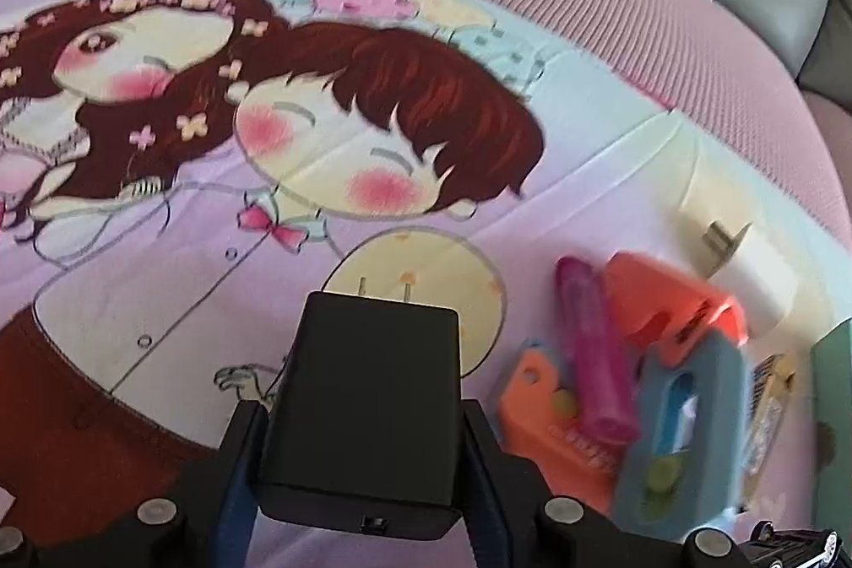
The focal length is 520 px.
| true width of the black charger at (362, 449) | 3.9 cm |
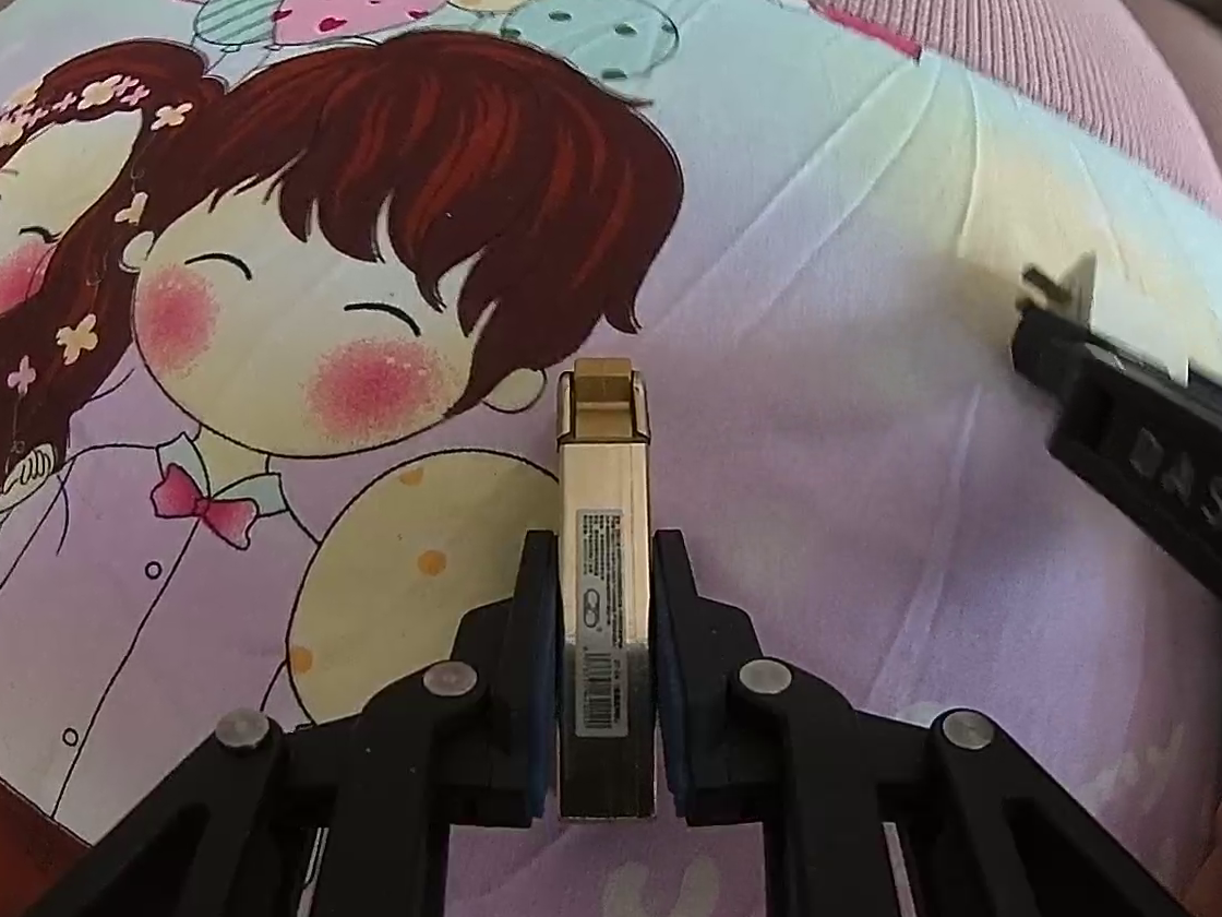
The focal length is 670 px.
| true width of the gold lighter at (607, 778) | 1.4 cm |
